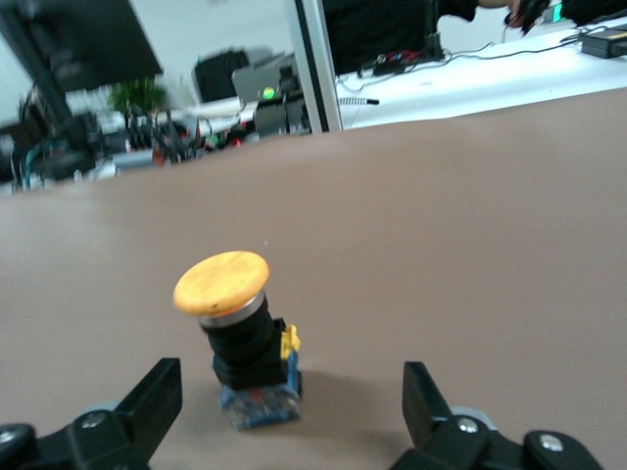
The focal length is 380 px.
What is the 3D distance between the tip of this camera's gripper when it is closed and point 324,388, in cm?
2.5

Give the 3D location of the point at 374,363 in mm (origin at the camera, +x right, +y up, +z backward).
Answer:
(29, -62, -188)

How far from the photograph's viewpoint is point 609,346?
16.8 cm

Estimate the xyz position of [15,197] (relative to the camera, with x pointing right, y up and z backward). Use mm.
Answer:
(-571, 79, -713)

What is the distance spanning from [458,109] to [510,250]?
1.362 feet

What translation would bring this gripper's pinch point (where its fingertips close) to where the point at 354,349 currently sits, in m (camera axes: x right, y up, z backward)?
(0.030, 0.004, -0.035)

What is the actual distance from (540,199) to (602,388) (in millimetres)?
170

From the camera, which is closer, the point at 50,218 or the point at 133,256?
the point at 133,256

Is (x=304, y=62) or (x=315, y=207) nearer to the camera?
(x=315, y=207)

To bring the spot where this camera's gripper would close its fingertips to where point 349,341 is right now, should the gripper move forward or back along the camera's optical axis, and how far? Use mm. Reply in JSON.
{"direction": "forward", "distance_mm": 41}

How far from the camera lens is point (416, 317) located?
8.21 inches

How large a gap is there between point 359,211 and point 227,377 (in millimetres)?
212

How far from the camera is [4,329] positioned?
0.297 meters

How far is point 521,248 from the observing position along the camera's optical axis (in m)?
0.241

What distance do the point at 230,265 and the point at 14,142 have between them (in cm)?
107.6

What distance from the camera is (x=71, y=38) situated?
817mm

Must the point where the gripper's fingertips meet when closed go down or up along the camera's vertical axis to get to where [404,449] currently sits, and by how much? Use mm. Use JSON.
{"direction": "down", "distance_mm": 21}

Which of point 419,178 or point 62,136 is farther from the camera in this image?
point 62,136

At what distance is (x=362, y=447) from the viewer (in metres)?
0.153

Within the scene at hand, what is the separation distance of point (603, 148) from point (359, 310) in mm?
283

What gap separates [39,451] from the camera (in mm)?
99

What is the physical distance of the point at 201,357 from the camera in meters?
0.219

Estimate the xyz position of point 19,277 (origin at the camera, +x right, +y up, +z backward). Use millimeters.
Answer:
(-296, -38, -375)

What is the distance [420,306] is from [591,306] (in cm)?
8.3

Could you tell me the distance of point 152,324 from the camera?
0.846 ft

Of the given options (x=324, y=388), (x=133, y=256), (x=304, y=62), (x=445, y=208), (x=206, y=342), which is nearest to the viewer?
(x=324, y=388)

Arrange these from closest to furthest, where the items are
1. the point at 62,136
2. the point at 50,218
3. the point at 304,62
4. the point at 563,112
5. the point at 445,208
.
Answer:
the point at 445,208 < the point at 563,112 < the point at 304,62 < the point at 50,218 < the point at 62,136
